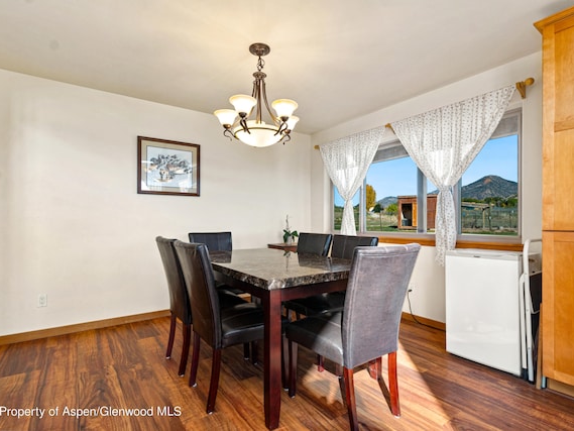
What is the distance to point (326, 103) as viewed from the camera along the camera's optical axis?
141 inches

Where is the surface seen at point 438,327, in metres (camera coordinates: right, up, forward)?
(1.49, -1.10, 3.16)

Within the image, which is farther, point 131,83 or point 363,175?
point 363,175

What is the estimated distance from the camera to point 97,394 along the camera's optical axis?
6.37ft

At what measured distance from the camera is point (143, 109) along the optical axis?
3.50 meters

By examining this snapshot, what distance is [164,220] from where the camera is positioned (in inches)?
143

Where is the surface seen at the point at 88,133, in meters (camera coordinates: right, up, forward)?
(-2.00, 0.82, 3.18)

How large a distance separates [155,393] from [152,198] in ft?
7.10

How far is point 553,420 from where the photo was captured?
1.71 metres

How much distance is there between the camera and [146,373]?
221cm

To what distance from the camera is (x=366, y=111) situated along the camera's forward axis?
151 inches

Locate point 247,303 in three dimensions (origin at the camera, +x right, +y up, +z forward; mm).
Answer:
(-282, -628, 2273)

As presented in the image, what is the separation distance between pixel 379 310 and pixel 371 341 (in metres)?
0.17

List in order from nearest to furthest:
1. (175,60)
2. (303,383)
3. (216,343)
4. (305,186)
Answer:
(216,343) → (303,383) → (175,60) → (305,186)

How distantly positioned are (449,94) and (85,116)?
359 cm

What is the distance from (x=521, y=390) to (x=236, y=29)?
2981 mm

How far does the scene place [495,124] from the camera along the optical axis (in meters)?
2.69

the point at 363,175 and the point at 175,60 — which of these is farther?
the point at 363,175

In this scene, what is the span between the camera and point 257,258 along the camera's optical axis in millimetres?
2414

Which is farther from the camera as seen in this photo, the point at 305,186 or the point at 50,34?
the point at 305,186

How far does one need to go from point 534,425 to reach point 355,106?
313cm

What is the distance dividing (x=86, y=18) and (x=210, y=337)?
2.18m

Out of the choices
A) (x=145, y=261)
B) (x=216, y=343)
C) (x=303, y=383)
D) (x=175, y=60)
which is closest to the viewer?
(x=216, y=343)
